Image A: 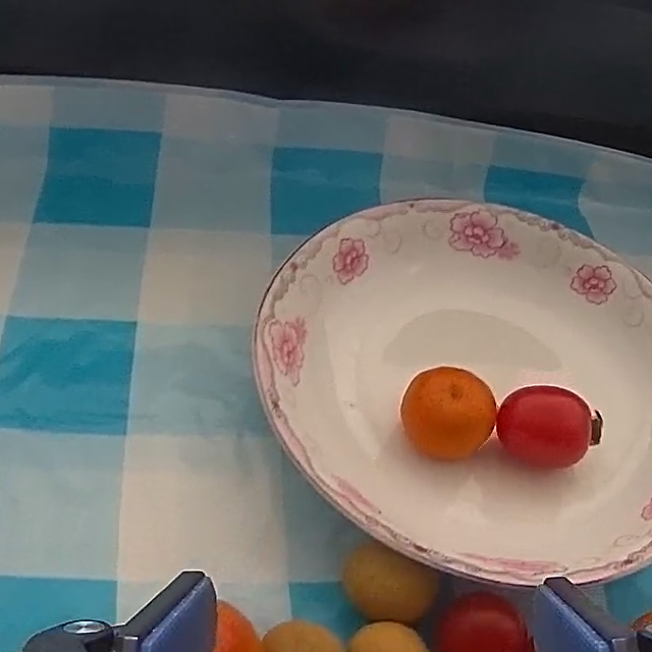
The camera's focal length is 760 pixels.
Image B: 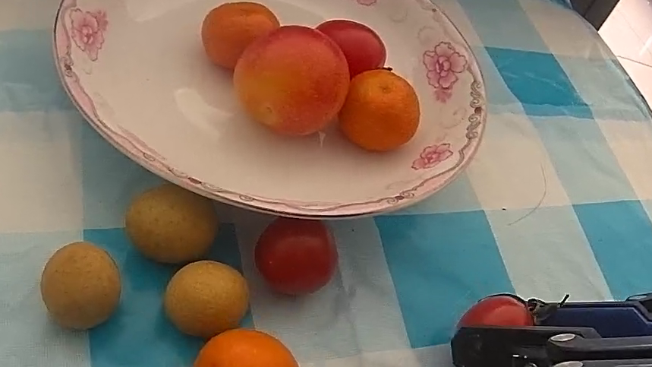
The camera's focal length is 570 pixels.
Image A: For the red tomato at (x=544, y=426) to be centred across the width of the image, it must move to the left.
